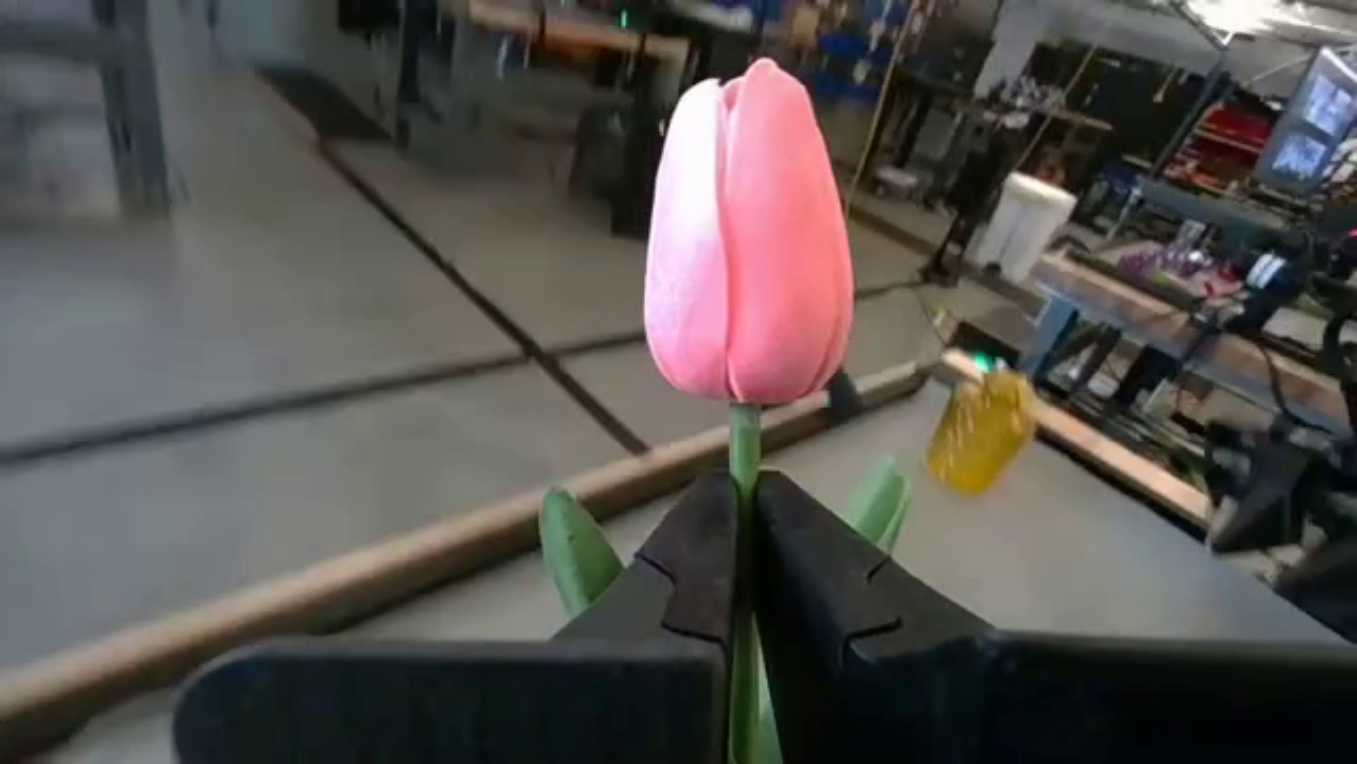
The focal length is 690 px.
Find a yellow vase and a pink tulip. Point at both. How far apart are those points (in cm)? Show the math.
Yellow vase: pixel (987, 427), depth ≈ 56.6 cm
Pink tulip: pixel (747, 264), depth ≈ 9.1 cm
Gap in the image plane ≈ 24.8 cm
Depth gap = 56.6 − 9.1 = 47.5 cm
Straight-line distance = √(gap in the image plane² + depth gap²) = √(24.8² + 47.5²) = 53.6 cm
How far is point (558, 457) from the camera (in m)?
1.890
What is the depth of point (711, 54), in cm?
406.9
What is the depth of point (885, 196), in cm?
546.1
